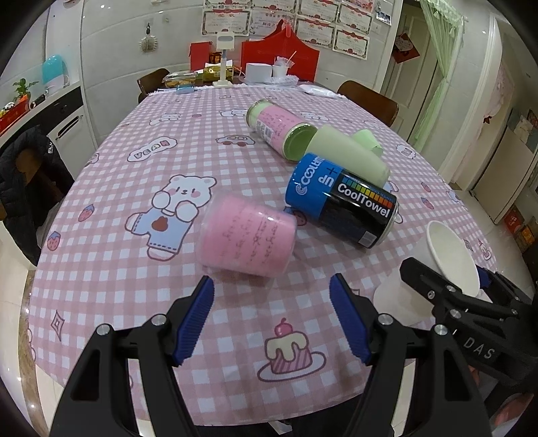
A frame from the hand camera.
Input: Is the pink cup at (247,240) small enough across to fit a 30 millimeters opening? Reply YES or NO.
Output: NO.
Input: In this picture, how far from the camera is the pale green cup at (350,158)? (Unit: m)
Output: Approx. 0.225 meters.
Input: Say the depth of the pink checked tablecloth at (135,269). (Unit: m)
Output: Approx. 0.166 meters.
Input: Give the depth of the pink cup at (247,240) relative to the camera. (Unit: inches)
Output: Approx. 5.5 inches.
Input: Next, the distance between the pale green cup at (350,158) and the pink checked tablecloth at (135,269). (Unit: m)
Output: Approx. 0.263 meters.
